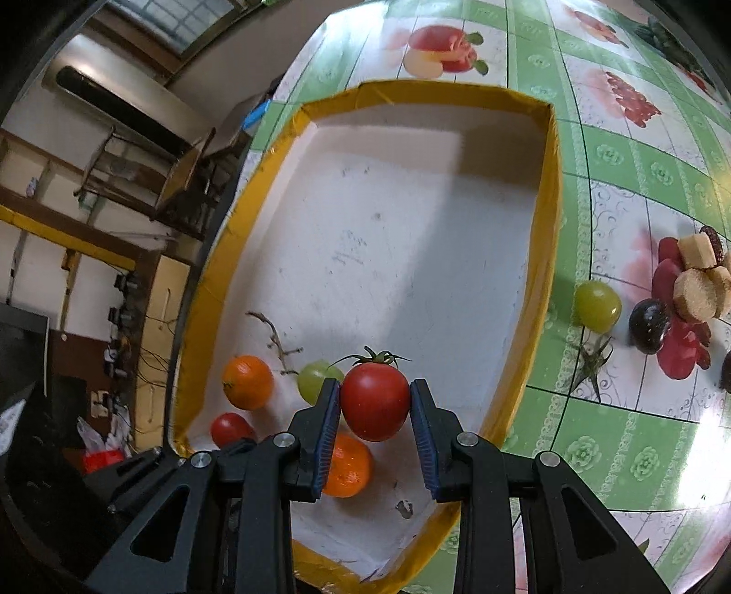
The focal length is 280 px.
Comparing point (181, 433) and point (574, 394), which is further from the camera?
point (181, 433)

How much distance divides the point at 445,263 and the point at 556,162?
0.08m

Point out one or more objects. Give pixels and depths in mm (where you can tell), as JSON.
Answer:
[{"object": "green grape", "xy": [597, 304], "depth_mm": 102}, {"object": "green fruit-print tablecloth", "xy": [639, 151]}, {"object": "tray", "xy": [546, 256], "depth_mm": 95}, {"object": "green stem", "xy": [373, 356]}, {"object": "tomato stem", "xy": [592, 360], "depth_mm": 111}, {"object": "dark fruit", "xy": [648, 327]}]

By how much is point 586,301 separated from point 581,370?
0.04 m

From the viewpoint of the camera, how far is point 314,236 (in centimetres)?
18.3

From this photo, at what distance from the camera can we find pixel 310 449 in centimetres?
7.5

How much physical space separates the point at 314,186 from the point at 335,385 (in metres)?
0.15

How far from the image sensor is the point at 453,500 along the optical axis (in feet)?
0.21

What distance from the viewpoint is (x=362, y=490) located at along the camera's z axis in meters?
0.14

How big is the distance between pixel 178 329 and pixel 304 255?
1593 millimetres

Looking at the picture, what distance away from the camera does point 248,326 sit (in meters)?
0.19

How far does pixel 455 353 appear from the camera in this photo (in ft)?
0.46

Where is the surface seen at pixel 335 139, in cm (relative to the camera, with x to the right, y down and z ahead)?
(-3.0, -13.9, 19.2)

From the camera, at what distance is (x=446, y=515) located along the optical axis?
8.6 cm

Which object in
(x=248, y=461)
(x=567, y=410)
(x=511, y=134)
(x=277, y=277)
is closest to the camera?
(x=248, y=461)

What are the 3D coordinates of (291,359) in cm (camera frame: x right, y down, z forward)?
(-5.2, 2.9, 17.4)

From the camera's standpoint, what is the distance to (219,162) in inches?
40.90

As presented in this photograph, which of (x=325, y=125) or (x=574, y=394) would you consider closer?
(x=574, y=394)
